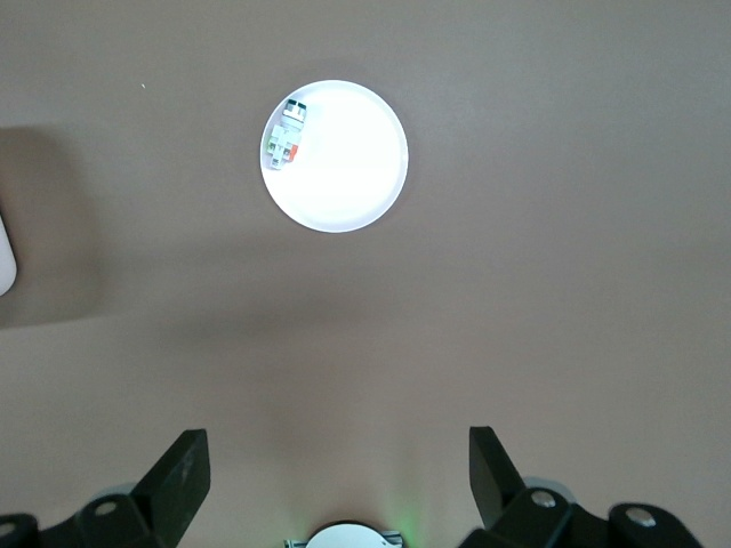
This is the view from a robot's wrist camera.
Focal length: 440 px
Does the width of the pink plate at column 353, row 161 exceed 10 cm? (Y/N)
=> Y
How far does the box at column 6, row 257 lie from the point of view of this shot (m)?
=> 0.565 m
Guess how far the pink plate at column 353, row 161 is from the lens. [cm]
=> 56.6 cm
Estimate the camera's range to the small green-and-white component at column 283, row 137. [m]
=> 0.525 m
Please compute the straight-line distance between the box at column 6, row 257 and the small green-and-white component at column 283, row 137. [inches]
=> 15.6 in
